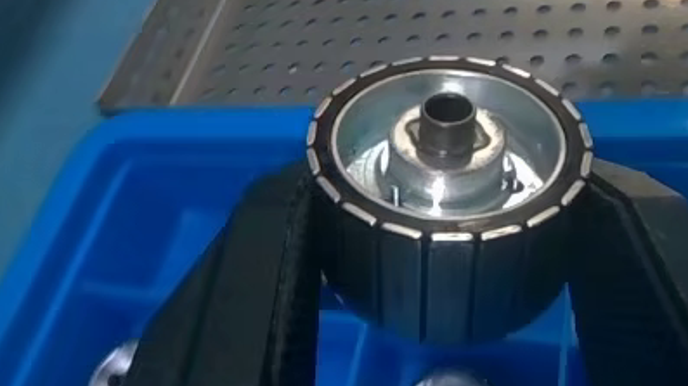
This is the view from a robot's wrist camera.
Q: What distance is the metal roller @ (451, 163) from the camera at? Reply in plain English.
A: The metal roller @ (451, 163) lies at roughly 8.9cm from the camera.
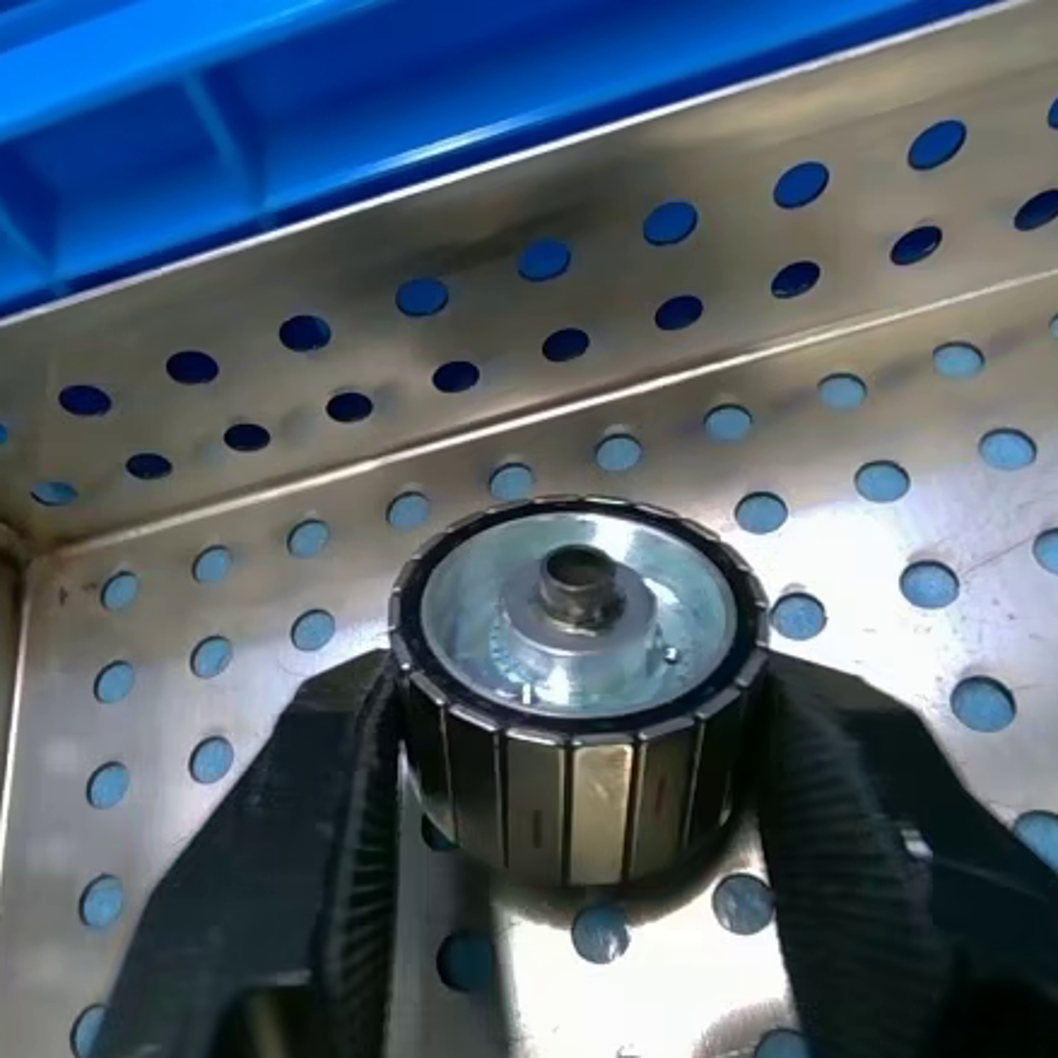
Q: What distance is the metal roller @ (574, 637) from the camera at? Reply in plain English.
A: The metal roller @ (574, 637) lies at roughly 8.7cm from the camera.
